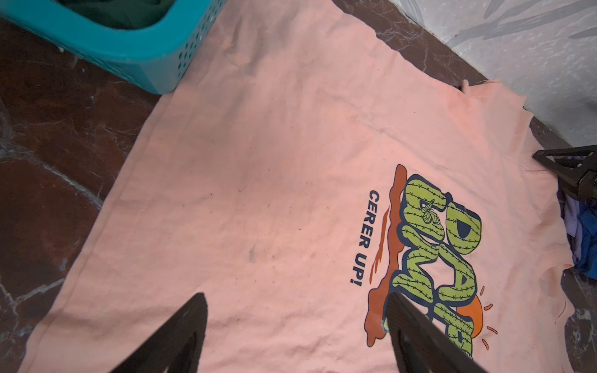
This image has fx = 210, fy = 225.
### Horizontally, is the cloth seen at column 322, row 181 on the left of the gripper? Yes or no?
no

### Is the teal basket seen at column 148, row 55 to the right or left of the gripper in the image?
left

### With the camera as the reference point, is the cloth seen at column 322, row 181 farther or closer than the teal basket seen at column 148, row 55?
farther

### Vertical direction only, in the image: which way is the cloth seen at column 322, row 181 from the teal basket seen at column 148, row 55, up or down?
down

